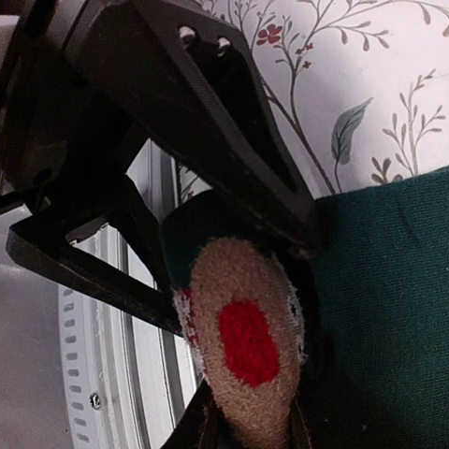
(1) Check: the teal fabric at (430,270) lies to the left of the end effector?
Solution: No.
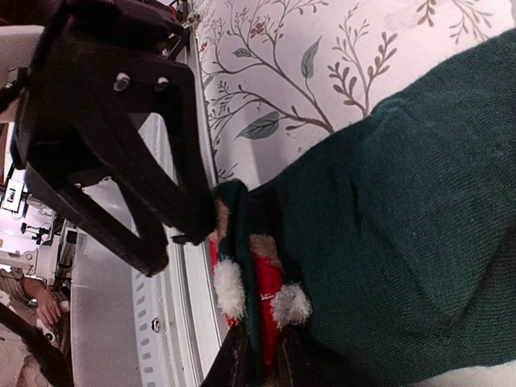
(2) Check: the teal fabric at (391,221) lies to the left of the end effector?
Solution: No.
